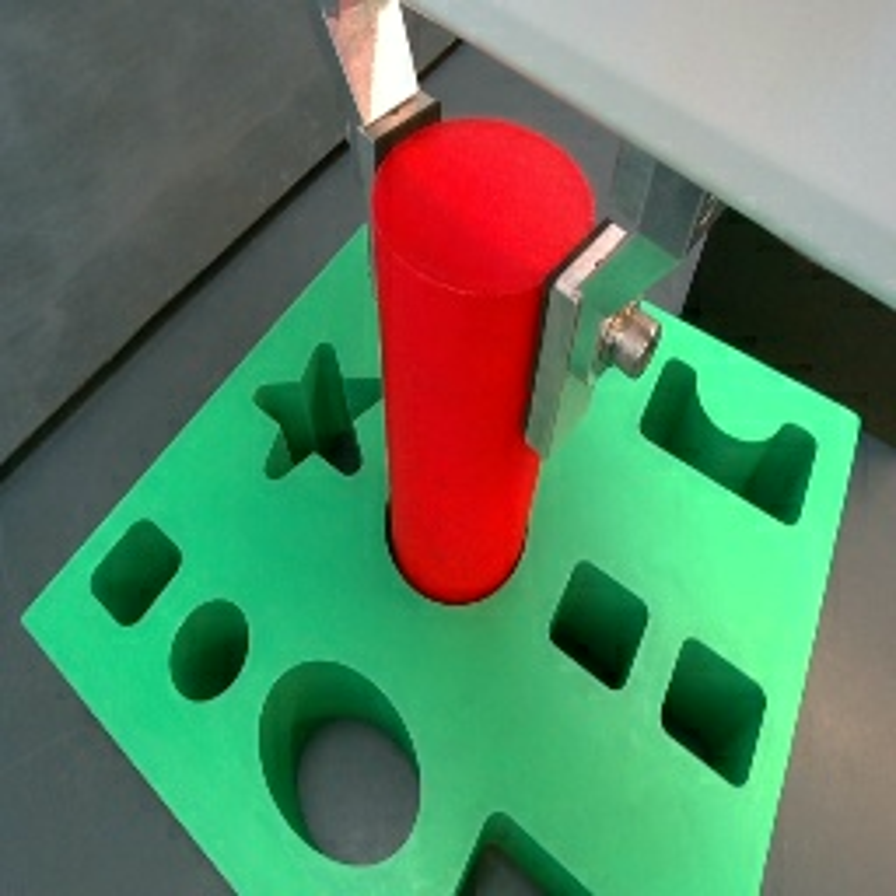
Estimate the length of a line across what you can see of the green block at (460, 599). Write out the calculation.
Actual span: about 23.5 cm
Opposite edges: (106, 518), (802, 678)
Span in pixels = sqrt((802 - 106)^2 + (678 - 518)^2) = 714 px
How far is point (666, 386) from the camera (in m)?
0.232
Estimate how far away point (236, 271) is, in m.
0.346
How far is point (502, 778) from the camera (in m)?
0.155
